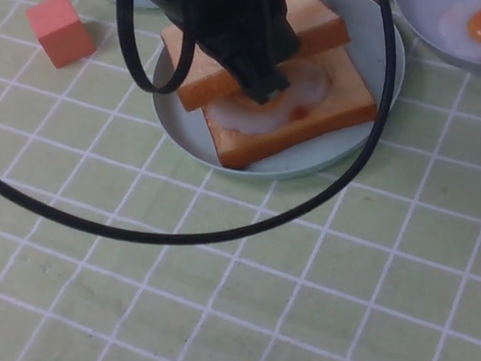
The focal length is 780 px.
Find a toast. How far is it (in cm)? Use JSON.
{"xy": [324, 104], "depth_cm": 54.8}
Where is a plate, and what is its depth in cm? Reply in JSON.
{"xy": [309, 156], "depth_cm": 54.7}
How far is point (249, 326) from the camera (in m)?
0.49
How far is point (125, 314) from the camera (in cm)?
50.3
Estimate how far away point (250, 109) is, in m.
0.55
